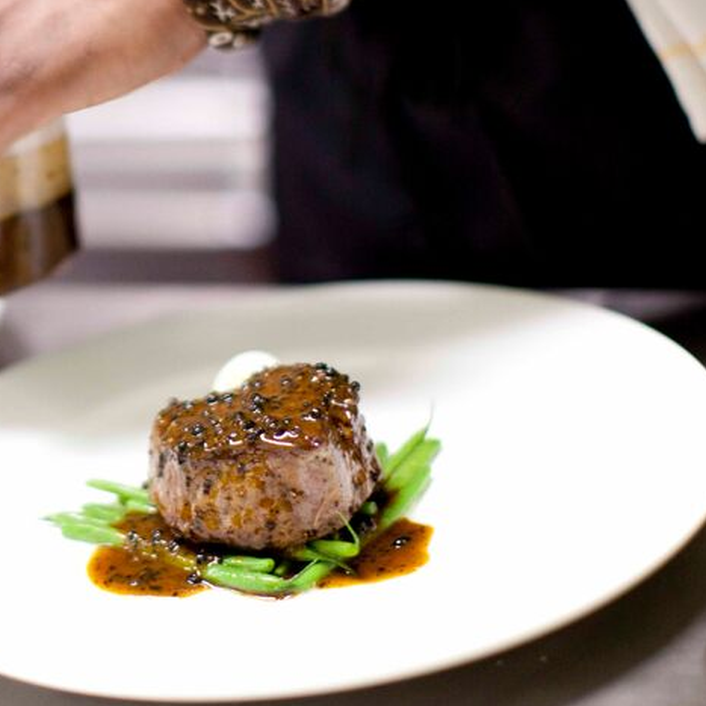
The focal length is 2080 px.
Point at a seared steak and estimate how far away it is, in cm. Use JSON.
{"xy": [263, 460], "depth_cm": 63.5}
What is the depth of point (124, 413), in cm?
75.2
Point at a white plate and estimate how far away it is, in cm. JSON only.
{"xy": [501, 495], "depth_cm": 65.2}
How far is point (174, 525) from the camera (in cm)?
65.8
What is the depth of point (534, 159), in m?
0.826
